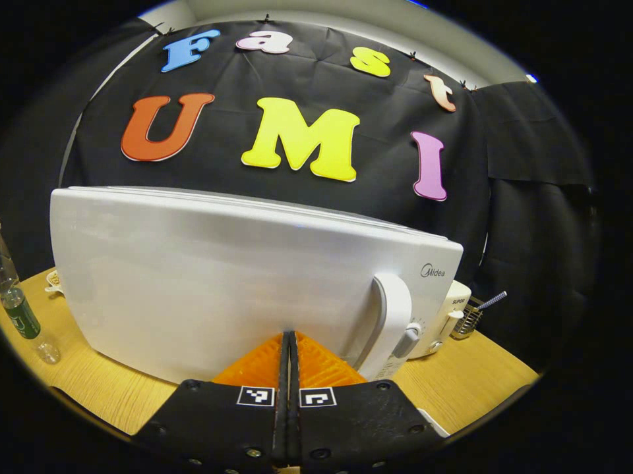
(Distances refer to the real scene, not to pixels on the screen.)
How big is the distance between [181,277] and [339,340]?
12.0 cm

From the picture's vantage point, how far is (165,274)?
10.0 cm

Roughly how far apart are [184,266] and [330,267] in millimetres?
85

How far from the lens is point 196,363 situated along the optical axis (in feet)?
0.40

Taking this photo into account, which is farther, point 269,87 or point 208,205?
point 269,87

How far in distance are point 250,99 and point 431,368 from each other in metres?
0.87

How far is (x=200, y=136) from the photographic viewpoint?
1.541 feet

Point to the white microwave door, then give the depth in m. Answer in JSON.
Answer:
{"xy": [218, 276], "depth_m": 0.108}

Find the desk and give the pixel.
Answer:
(470,375)

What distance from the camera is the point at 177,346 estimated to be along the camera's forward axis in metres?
0.11

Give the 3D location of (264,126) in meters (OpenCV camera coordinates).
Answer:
(-0.143, -0.366, 0.521)

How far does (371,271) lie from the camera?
12.9 cm

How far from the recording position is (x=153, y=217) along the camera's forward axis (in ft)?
0.30

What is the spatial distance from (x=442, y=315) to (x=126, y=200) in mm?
367

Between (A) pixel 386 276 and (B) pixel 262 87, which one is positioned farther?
(B) pixel 262 87

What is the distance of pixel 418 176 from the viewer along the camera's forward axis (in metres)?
0.61

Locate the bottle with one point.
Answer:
(11, 296)

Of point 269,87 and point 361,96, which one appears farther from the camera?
point 361,96

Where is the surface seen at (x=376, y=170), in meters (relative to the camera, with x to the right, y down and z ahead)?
(0.186, -0.229, 0.599)

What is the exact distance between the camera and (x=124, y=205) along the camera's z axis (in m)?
0.08
